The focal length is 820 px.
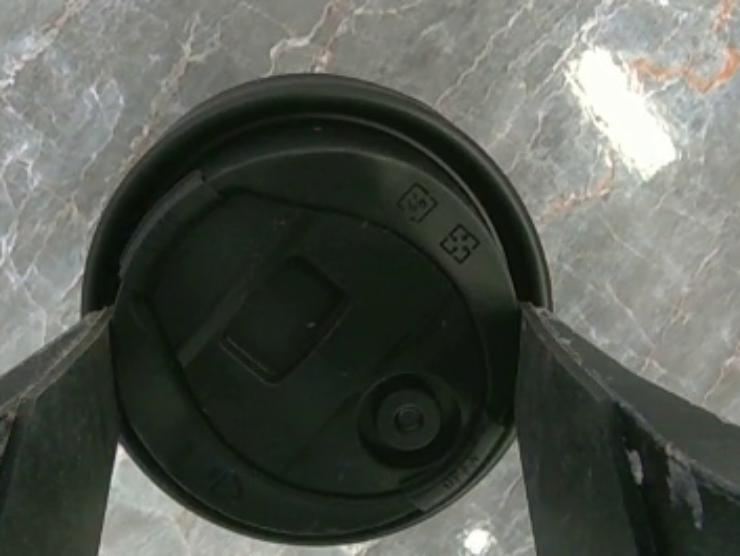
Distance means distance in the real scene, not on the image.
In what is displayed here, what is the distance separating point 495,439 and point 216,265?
0.199 ft

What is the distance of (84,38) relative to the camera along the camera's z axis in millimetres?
231

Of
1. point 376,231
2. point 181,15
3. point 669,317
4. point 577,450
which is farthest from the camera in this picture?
point 669,317

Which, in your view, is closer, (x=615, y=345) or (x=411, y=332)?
(x=411, y=332)

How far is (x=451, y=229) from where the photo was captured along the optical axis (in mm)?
140

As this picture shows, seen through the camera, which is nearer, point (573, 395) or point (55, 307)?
point (573, 395)

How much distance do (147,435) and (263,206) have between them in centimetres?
4.7

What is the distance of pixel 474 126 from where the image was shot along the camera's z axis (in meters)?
0.241

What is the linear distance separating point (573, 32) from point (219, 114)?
0.134 m

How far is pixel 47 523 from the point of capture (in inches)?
3.98

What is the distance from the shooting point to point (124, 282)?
139 mm

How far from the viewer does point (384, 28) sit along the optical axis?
23.4 centimetres

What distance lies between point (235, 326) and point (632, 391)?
6.8 centimetres

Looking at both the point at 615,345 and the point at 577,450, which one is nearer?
the point at 577,450

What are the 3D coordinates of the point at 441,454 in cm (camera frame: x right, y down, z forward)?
(1.3, 3.2, 15.4)

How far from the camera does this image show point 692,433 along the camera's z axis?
0.092m

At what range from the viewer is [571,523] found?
0.115 meters

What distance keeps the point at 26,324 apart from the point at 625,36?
19.8 centimetres

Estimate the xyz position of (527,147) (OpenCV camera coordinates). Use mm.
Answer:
(46, -38, 243)

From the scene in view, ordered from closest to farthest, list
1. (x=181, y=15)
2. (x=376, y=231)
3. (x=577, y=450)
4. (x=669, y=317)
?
(x=577, y=450) < (x=376, y=231) < (x=181, y=15) < (x=669, y=317)

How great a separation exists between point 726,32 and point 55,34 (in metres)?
0.195

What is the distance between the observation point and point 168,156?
14.4cm

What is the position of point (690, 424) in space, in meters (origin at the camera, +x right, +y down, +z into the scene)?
(0.036, 0.016, 0.095)
